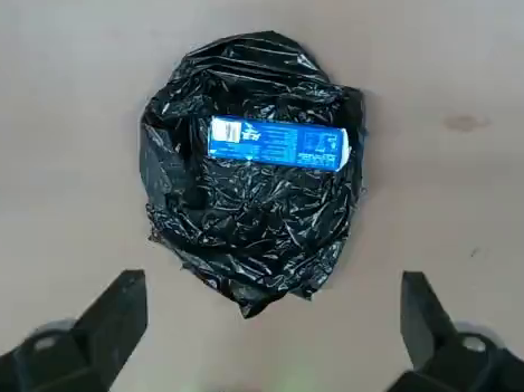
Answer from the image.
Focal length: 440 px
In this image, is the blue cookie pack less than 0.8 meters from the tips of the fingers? yes
